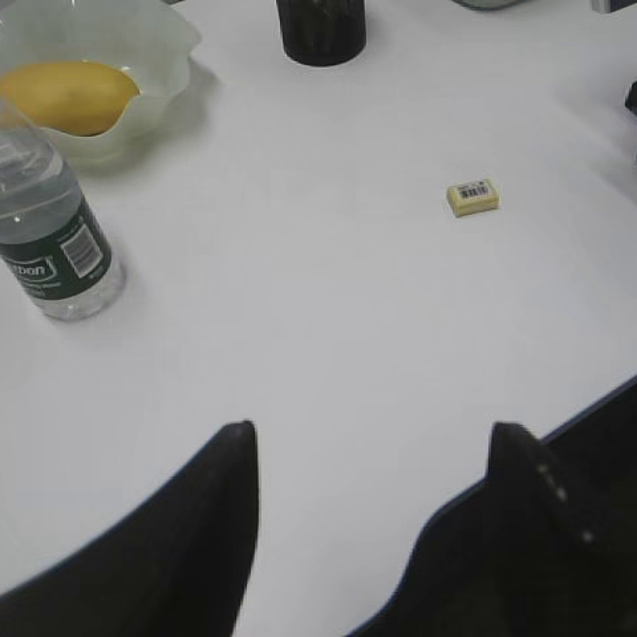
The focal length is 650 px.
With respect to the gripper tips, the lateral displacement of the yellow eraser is 78 mm right.
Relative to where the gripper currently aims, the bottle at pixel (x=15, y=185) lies 183 mm left and 5 mm up.
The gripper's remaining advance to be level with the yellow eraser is 361 mm.
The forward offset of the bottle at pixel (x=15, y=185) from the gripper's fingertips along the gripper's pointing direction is 241 mm.
